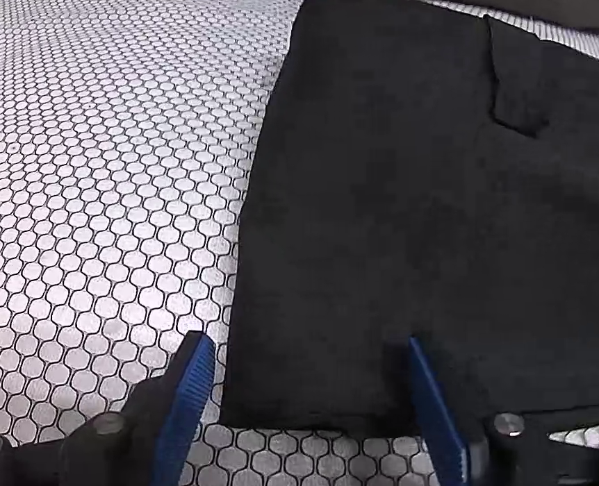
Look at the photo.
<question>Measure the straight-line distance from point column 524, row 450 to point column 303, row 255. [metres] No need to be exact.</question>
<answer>About 0.10m.</answer>
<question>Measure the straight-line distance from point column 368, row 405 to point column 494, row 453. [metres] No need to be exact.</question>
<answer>About 0.06m.</answer>
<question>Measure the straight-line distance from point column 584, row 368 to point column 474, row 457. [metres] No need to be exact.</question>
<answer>About 0.10m.</answer>
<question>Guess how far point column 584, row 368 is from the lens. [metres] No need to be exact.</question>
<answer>Somewhere near 0.13m.</answer>
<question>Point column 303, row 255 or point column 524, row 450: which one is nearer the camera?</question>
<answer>Closer: point column 524, row 450</answer>
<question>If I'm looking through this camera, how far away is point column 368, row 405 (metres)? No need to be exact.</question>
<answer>The camera is 0.12m from point column 368, row 405.</answer>
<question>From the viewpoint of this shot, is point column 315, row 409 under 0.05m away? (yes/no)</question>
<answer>No</answer>
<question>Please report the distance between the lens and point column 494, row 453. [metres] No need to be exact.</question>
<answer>Looks like 0.07m.</answer>
